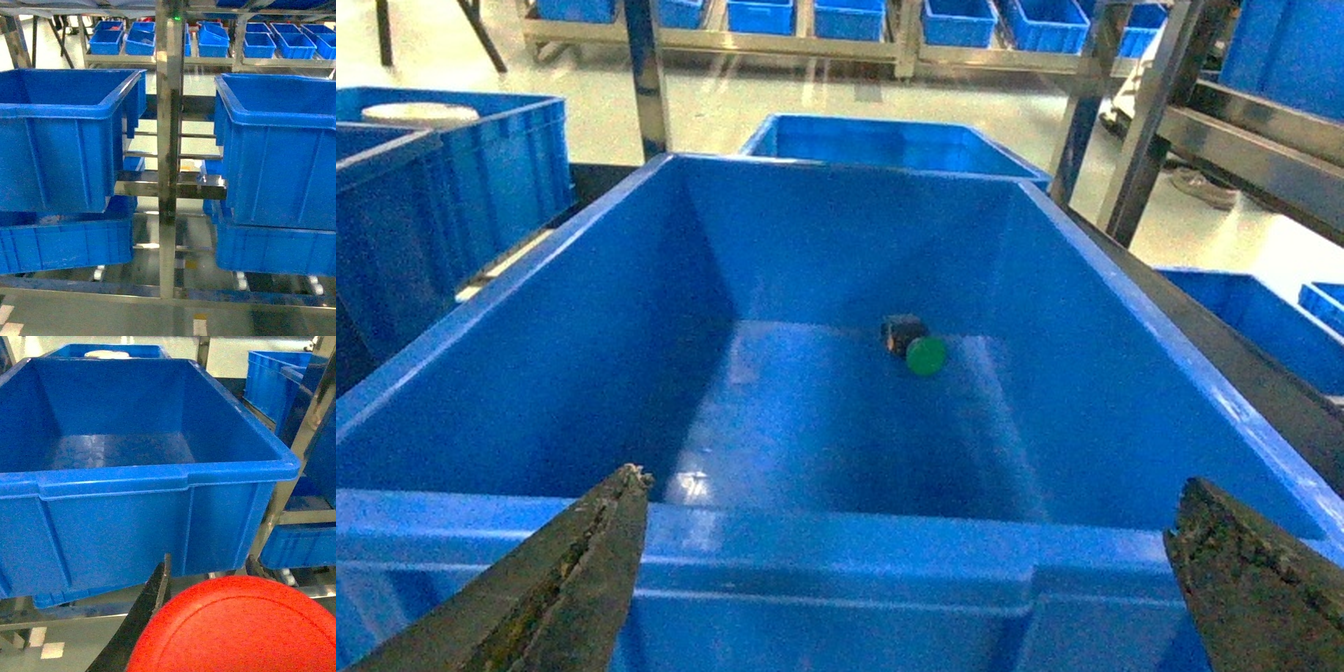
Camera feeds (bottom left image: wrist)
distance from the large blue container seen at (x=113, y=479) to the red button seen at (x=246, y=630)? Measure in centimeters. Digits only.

18.7

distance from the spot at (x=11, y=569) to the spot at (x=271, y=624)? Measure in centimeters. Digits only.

30.3

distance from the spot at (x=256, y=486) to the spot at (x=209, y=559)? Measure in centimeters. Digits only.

11.4

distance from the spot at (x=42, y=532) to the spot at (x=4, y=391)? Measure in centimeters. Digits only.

28.4

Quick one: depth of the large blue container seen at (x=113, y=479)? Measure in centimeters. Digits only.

23.6

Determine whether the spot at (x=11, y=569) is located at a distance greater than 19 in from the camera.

No.

